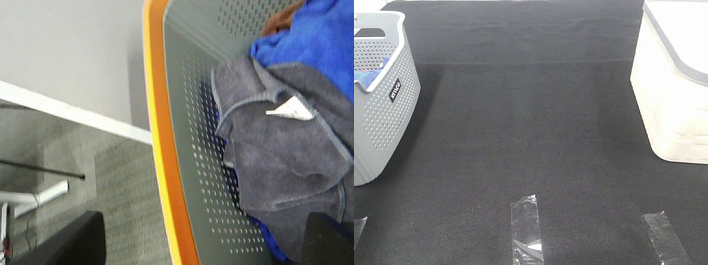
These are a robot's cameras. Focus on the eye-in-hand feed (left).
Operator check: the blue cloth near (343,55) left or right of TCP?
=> It's right for the blue cloth near (343,55).
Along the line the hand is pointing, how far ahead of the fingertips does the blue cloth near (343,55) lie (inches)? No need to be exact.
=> Approximately 10 in.
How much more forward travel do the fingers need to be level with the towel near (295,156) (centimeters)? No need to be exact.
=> 18 cm along the approach axis.
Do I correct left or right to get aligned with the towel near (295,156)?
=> Going by the photo, right.
